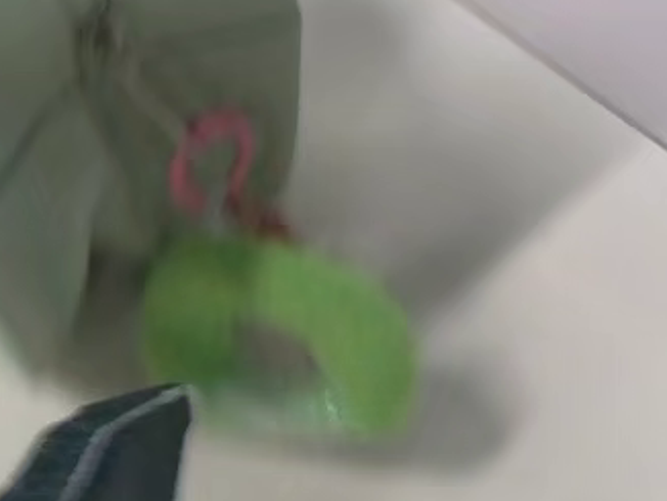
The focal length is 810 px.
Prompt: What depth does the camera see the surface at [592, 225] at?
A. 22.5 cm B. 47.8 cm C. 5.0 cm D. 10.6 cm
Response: A

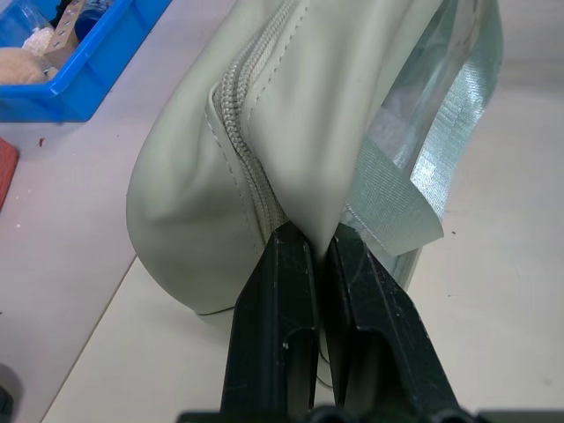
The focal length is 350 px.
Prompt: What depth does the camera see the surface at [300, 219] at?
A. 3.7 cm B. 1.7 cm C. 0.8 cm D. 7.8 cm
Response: D

